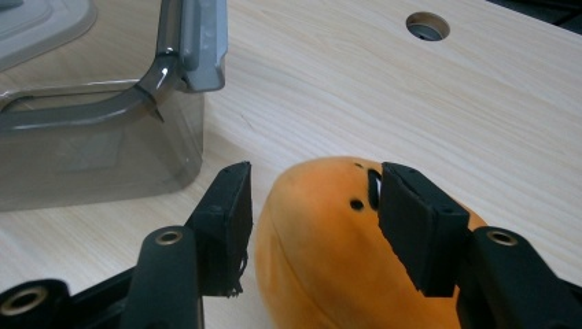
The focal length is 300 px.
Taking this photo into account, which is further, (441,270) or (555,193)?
(555,193)

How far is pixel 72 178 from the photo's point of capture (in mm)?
191

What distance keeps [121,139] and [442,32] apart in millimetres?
353

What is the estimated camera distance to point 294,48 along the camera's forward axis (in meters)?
0.32

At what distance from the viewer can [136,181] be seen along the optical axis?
20.9 centimetres

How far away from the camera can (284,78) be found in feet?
0.98

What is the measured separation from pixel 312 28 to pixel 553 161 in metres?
0.27

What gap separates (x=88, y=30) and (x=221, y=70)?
0.883 ft

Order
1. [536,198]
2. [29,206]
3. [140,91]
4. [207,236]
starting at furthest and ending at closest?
1. [536,198]
2. [29,206]
3. [140,91]
4. [207,236]

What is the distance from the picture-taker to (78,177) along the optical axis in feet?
0.62

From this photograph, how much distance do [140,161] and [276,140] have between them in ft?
0.38

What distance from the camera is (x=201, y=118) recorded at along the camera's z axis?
0.856ft

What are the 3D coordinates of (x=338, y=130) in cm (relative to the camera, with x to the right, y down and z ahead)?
(4.4, -3.0, 27.3)

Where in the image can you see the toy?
(323, 240)

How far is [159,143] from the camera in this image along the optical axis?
17.2 cm

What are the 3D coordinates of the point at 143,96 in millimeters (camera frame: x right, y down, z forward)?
(-62, -29, 125)

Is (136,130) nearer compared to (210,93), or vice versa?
(136,130)

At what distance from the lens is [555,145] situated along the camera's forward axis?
0.887ft
